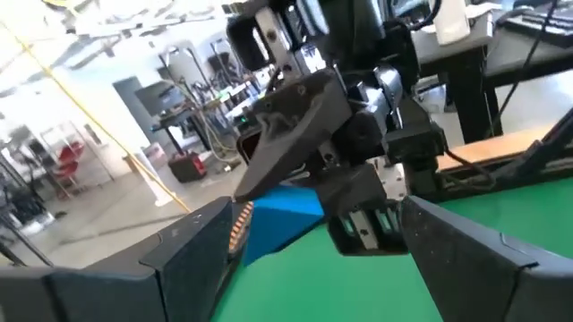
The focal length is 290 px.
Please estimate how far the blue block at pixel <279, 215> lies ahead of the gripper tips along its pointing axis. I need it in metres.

0.005 metres

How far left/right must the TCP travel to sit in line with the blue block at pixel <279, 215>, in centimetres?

left 1.4 centimetres

